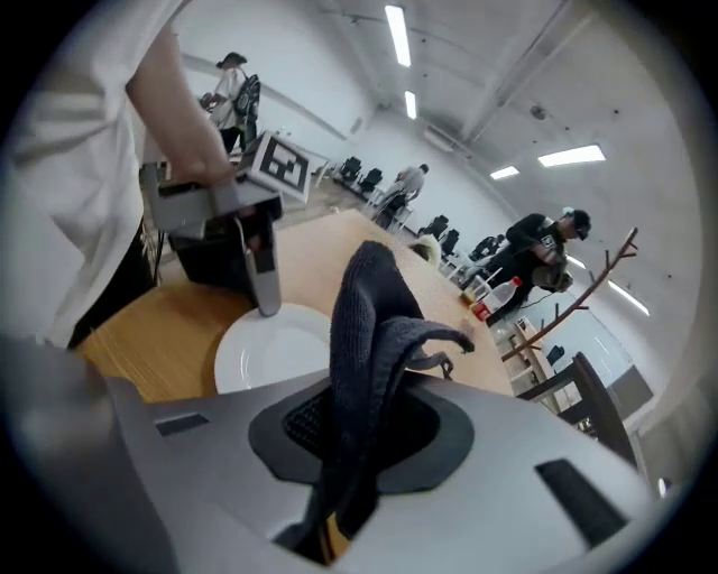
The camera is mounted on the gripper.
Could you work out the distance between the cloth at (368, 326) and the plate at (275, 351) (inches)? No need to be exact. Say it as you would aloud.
five inches
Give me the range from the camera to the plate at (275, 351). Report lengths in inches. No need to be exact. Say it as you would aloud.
six inches
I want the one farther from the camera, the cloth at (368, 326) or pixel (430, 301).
pixel (430, 301)
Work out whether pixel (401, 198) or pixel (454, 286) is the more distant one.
pixel (401, 198)
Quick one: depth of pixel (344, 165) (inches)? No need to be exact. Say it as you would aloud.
one hundred seventy-two inches
